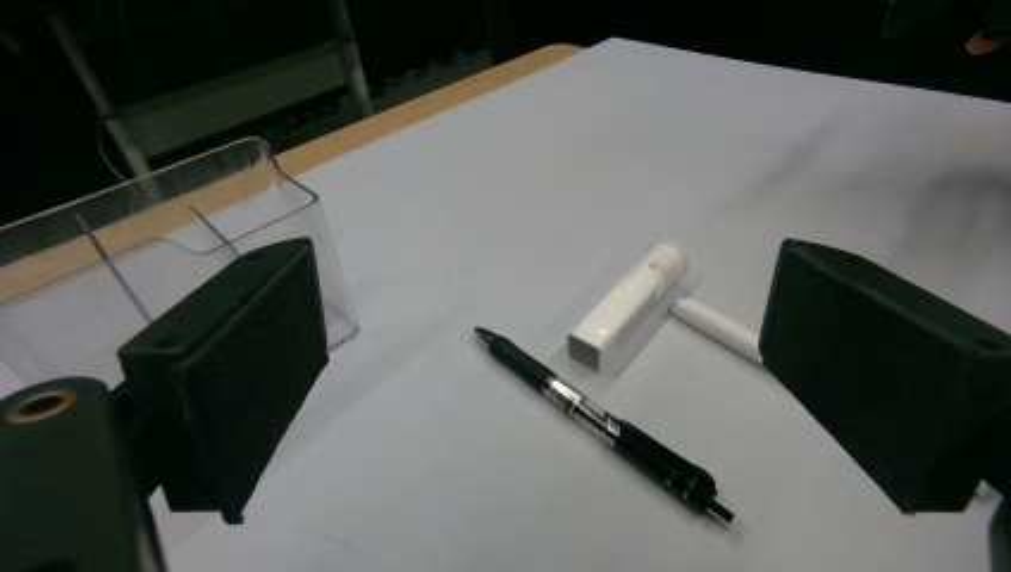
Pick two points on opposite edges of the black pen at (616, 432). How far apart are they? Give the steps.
Real size ≈ 14.0 cm
Edges: (478, 335), (731, 512)
Apparent size = √((731 − 478)² + (512 − 335)²) = 309 px
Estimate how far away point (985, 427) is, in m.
0.064
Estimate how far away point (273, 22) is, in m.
1.876
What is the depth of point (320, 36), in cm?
205.4
